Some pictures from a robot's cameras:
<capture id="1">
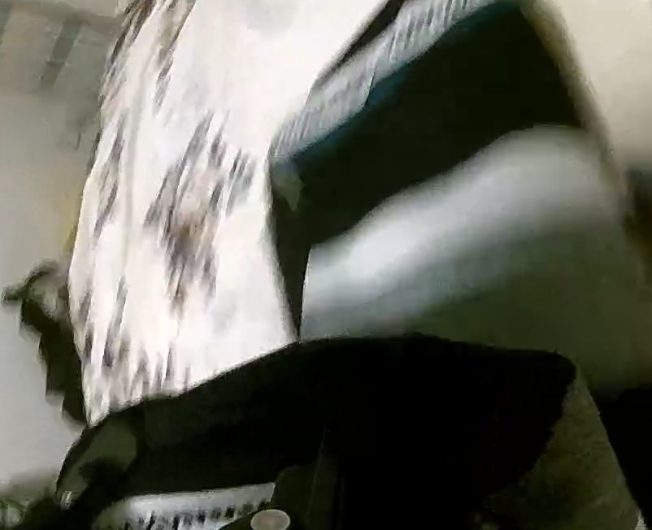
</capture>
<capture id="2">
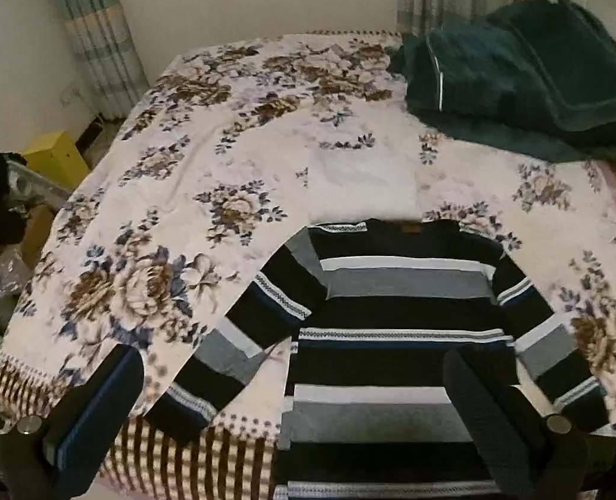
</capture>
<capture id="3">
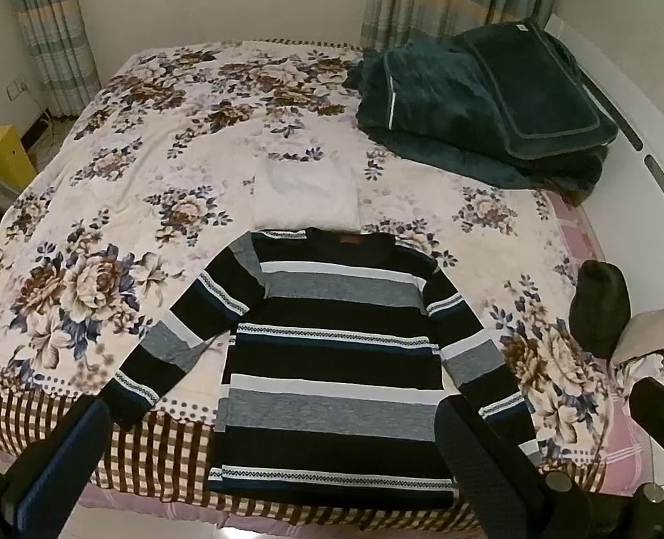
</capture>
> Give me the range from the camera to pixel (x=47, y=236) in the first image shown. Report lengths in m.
1.75 m
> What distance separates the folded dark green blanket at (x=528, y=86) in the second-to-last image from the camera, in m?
0.83 m
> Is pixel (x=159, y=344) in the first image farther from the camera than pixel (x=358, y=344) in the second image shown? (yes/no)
no
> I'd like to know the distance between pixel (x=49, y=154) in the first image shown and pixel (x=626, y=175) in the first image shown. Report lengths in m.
2.16 m
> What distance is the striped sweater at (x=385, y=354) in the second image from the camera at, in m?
0.63 m
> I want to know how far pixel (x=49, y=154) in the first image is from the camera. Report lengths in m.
1.85 m
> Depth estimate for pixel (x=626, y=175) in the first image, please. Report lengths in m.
0.16 m
